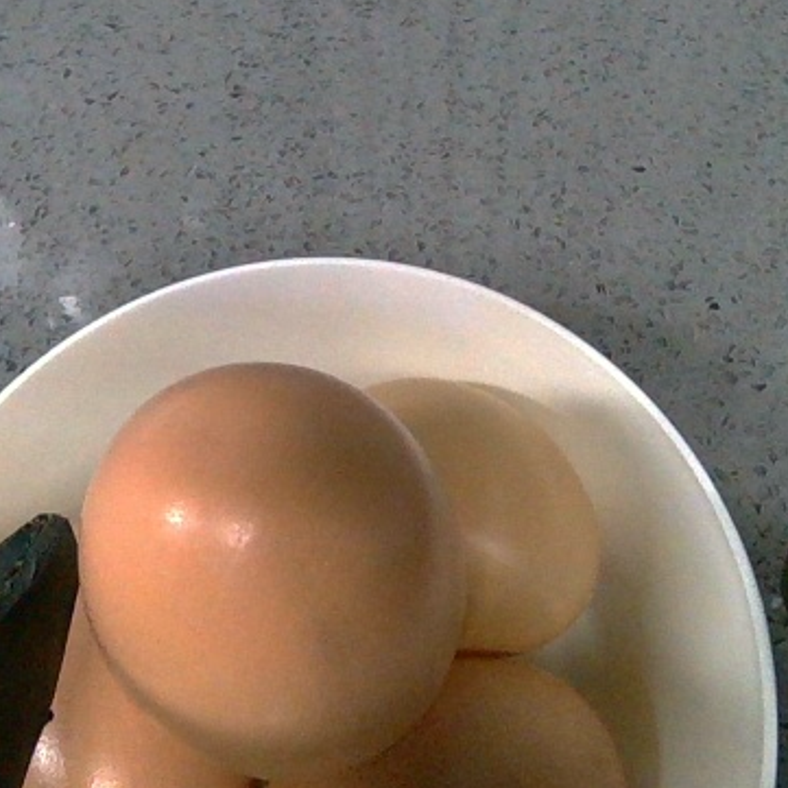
**In this picture, how far from the camera is the egg seen at (269, 557)? (Unit: cm) A rough figure will do.**
8 cm.

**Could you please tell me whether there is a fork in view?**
No, there is no fork in view.

**Is the tool tip left of the egg seen at (269, 557)? Write 1 for yes and 0 for no.**
0

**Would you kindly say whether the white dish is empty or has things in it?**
It has things in it

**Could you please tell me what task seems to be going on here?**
Picking up or placing eggs

